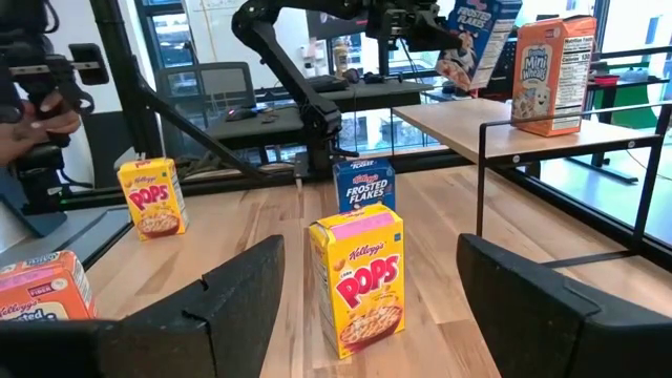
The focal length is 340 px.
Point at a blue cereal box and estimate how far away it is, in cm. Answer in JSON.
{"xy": [362, 176], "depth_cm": 42.7}
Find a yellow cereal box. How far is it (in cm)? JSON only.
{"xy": [355, 236], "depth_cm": 27.4}
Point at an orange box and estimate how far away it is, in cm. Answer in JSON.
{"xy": [553, 48], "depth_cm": 36.1}
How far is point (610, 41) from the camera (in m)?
3.650
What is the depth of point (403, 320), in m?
0.328
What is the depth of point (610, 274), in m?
0.383
